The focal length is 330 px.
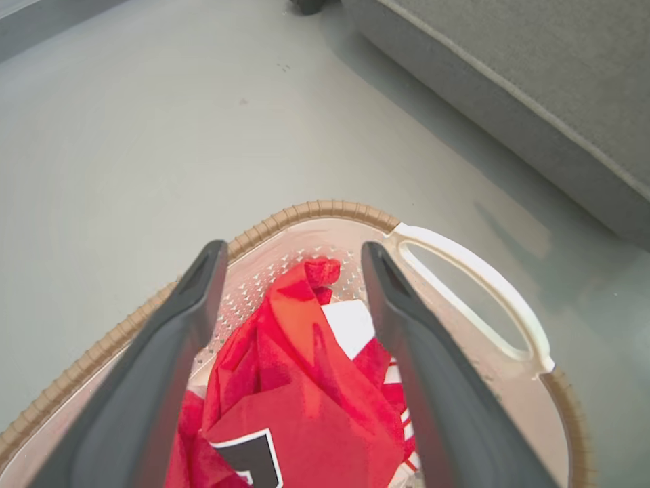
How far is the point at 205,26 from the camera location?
0.44 m

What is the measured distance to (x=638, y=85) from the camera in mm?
262

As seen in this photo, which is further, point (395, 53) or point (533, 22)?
point (395, 53)

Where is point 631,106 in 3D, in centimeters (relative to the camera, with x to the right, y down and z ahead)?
(23.9, -10.7, 27.3)

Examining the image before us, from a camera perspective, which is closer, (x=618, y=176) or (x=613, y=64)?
(x=613, y=64)

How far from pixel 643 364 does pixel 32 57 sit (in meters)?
0.78

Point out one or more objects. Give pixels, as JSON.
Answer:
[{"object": "basket", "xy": [319, 206]}]

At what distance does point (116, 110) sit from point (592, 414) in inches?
23.05

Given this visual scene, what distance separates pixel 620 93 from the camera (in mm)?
274

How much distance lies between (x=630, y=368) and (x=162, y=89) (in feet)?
1.94

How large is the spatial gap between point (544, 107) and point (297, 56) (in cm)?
30.3

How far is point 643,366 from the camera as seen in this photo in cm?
35.4

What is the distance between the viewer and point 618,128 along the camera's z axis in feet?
0.95

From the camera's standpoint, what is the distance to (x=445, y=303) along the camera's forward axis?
0.701ft

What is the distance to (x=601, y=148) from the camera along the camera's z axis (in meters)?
0.31

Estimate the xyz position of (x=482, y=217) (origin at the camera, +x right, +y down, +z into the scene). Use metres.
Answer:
(0.178, -0.030, 0.400)

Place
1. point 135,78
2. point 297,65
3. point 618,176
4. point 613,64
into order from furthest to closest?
point 297,65, point 135,78, point 618,176, point 613,64

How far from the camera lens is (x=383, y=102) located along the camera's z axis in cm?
44.8
